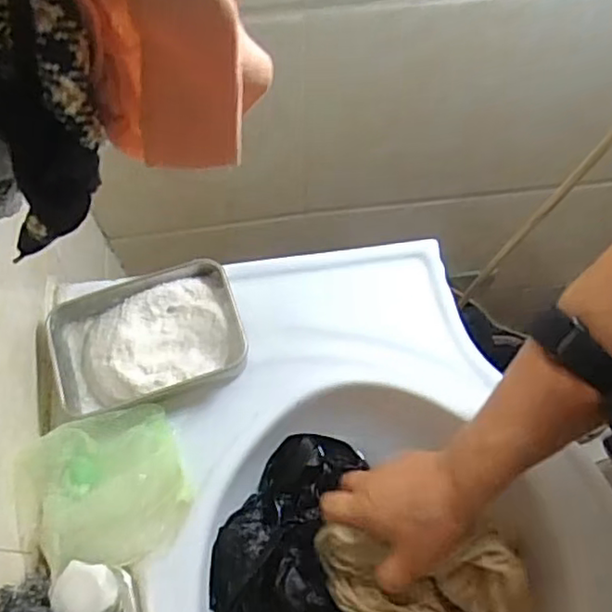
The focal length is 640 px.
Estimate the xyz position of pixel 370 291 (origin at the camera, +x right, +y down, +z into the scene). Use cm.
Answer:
(5.6, -1.2, 55.2)

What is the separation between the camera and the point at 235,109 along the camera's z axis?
189 millimetres

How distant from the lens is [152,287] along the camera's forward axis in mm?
531

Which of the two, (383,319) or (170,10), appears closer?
(170,10)

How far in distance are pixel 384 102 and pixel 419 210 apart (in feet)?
0.678

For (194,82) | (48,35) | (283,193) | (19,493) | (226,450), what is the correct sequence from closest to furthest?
(48,35) < (194,82) < (19,493) < (226,450) < (283,193)

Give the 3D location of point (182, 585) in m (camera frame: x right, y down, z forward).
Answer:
(-0.092, 0.208, 0.474)

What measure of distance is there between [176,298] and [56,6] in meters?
0.375

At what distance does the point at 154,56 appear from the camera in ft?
0.588

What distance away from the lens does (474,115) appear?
0.671 m

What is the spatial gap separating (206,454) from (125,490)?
0.066m

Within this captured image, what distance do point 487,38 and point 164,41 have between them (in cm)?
47.1

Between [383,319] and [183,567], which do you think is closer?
[183,567]

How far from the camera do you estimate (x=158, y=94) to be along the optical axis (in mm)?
185

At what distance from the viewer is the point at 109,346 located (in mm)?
512

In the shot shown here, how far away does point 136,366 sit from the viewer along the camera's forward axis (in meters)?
0.508

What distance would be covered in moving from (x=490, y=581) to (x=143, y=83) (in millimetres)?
403

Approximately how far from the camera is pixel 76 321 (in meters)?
0.541

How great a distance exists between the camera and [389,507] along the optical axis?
0.446 m

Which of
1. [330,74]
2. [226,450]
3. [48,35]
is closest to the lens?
[48,35]

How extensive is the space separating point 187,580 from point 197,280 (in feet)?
0.766

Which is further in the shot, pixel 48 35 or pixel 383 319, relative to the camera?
pixel 383 319

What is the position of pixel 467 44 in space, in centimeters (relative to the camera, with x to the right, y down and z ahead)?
(14.5, -23.5, 57.0)
